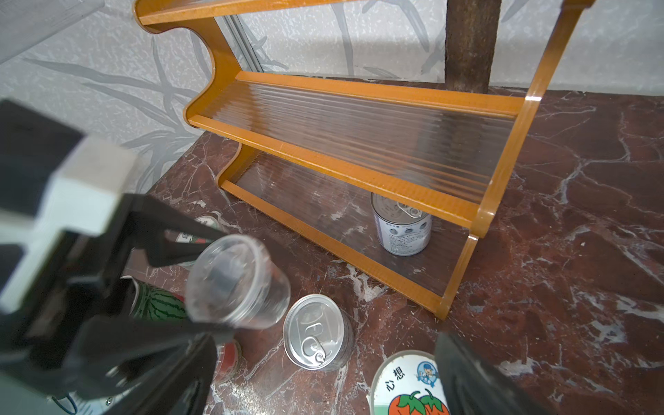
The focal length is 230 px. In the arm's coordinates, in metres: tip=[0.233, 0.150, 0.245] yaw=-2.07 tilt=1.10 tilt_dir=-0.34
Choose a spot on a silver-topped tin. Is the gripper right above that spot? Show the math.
Silver-topped tin: at (316, 332)
Spot straight below the gripper: (375, 367)
Offset right in the picture ≈ -0.067 m
Offset up in the picture ≈ 0.035 m
Picture right, in the arm's axes = (cos(yaw), sin(yaw)) = (cos(-2.07), sin(-2.07)) = (-0.479, -0.878)
Picture up, in the arm's axes = (-sin(yaw), cos(yaw)) = (0.878, -0.479)
Move = offset right × picture right + offset up × picture up = -0.067 × (-0.479, -0.878) + 0.035 × (0.878, -0.479) = (0.063, 0.042) m
Goal = tip + move = (0.233, 0.150) + (0.063, 0.042) = (0.296, 0.192) m
Length of the move = √(0.063² + 0.042²) = 0.076 m
Lined up (within 0.02 m)? 0.076 ≥ 0.02, so no
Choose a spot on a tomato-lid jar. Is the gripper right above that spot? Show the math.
Tomato-lid jar: at (406, 388)
Spot straight below the gripper: (375, 367)
Offset right in the picture ≈ 0.025 m
Offset up in the picture ≈ -0.014 m
Picture right, in the arm's axes = (cos(yaw), sin(yaw)) = (cos(-2.07), sin(-2.07)) = (-0.479, -0.878)
Picture up, in the arm's axes = (-sin(yaw), cos(yaw)) = (0.878, -0.479)
Move = offset right × picture right + offset up × picture up = 0.025 × (-0.479, -0.878) + (-0.014) × (0.878, -0.479) = (-0.024, -0.015) m
Goal = tip + move = (0.233, 0.150) + (-0.024, -0.015) = (0.209, 0.135) m
Length of the move = √((-0.024)² + (-0.015)²) = 0.028 m
Lined up (within 0.02 m)? 0.028 ≥ 0.02, so no
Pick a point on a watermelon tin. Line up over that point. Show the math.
Watermelon tin: at (158, 305)
Spot straight below the gripper: (375, 367)
Offset right in the picture ≈ -0.293 m
Offset up in the picture ≈ 0.072 m
Picture right, in the arm's axes = (cos(yaw), sin(yaw)) = (cos(-2.07), sin(-2.07)) = (-0.479, -0.878)
Picture up, in the arm's axes = (-sin(yaw), cos(yaw)) = (0.878, -0.479)
Move = offset right × picture right + offset up × picture up = -0.293 × (-0.479, -0.878) + 0.072 × (0.878, -0.479) = (0.204, 0.223) m
Goal = tip + move = (0.233, 0.150) + (0.204, 0.223) = (0.437, 0.373) m
Length of the move = √(0.204² + 0.223²) = 0.302 m
Lined up before the move (within 0.02 m)? 0.302 ≥ 0.02, so no
